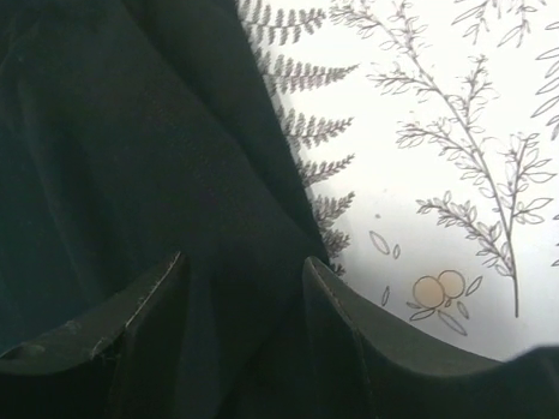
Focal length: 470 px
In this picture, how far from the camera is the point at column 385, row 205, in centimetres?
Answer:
Around 15.9 cm.
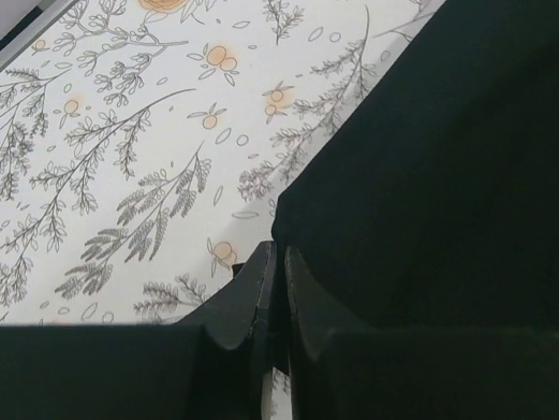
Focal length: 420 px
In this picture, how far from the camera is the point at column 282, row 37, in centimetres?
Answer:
Around 24.1 cm.
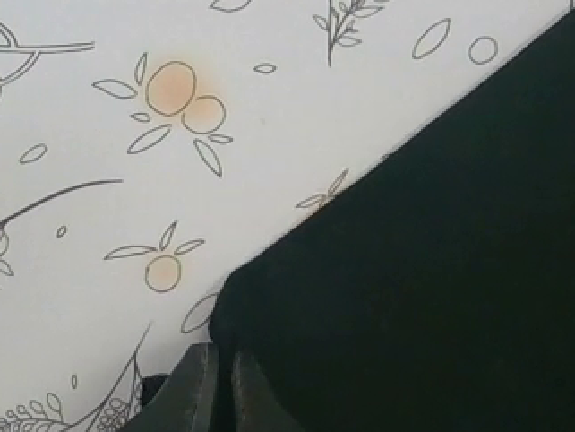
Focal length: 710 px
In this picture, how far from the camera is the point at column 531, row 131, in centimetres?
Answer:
Around 15.4 cm.
